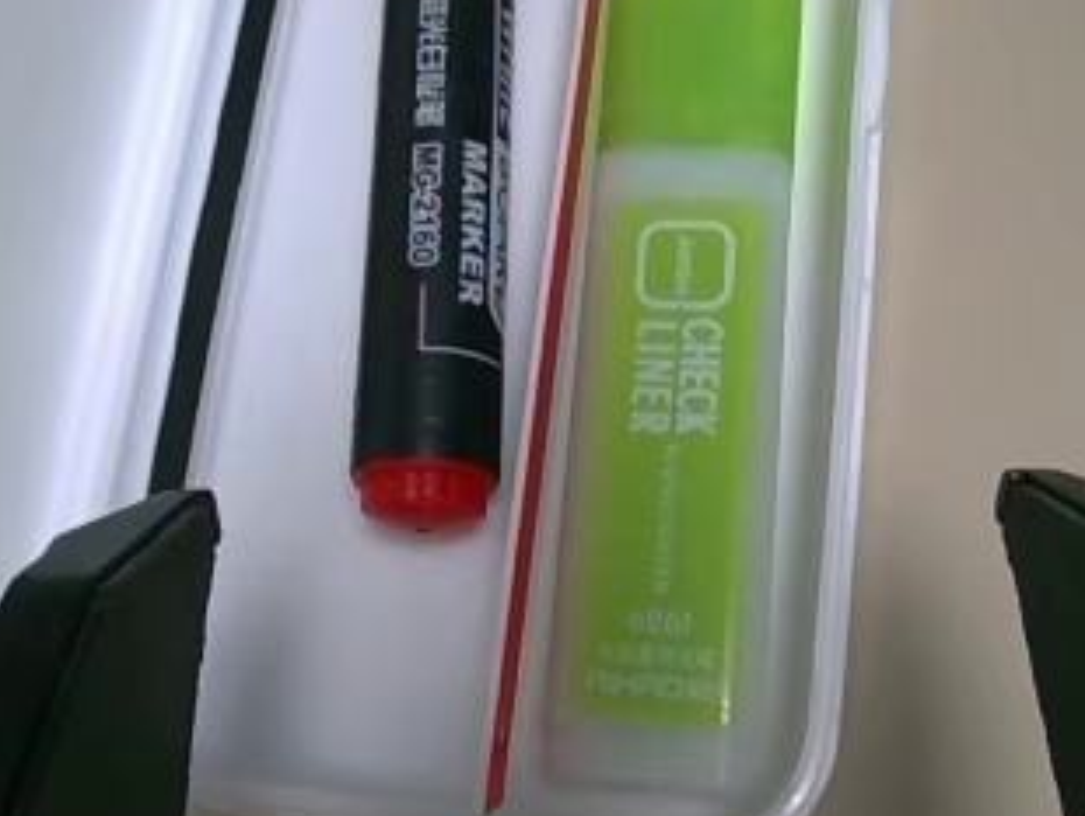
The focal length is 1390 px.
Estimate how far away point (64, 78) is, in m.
0.169
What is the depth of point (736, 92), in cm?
17.6
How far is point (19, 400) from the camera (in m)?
0.161
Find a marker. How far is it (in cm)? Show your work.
Location: (435, 288)
Edges: (380, 105), (510, 111)
Span in the image = √((510 − 380)² + (111 − 105)²) = 130 px
Real span ≈ 1.7 cm
Distance = focal length × real span ÷ span in the image = 1390 × 1.7 ÷ 130 = 18.2 cm
